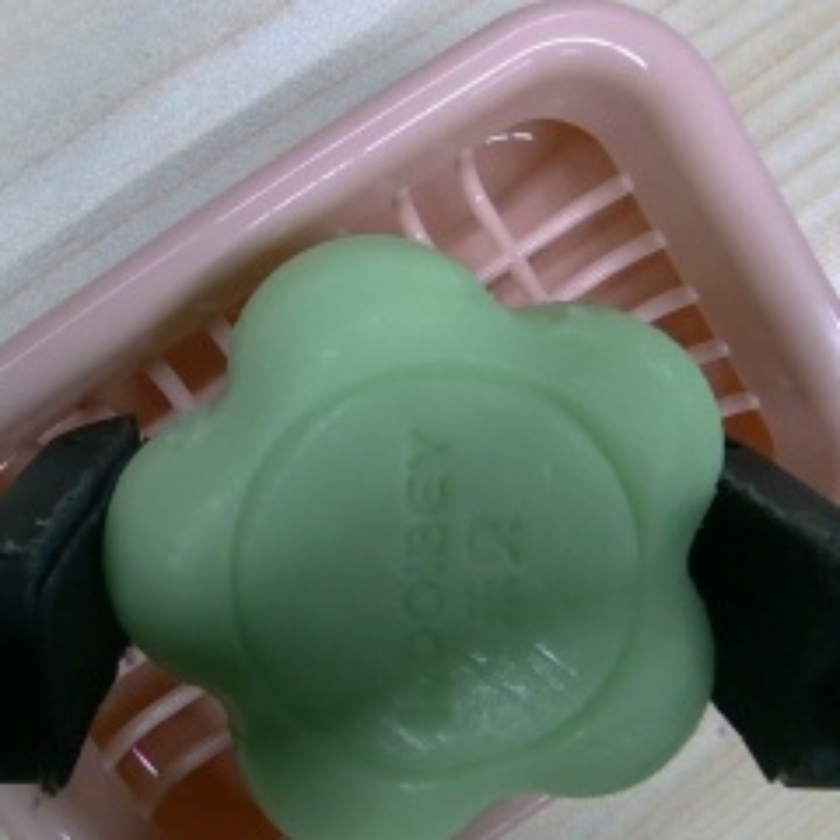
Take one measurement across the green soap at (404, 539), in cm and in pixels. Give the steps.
Actual size ≈ 5.7 cm
Endpoints: (106, 539), (687, 539)
Size in the image = 687 - 106 = 581 px
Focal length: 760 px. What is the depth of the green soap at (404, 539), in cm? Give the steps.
Distance from the camera = focal length · actual size / size in the image = 760 · 5.7 / 581 = 7.5 cm
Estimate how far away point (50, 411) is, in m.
0.092
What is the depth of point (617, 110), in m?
0.093
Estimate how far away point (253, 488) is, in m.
0.069
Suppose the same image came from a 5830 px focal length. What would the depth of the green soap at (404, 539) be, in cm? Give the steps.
Distance from the camera = focal length · actual size / size in the image = 5830 · 5.7 / 581 = 57.2 cm
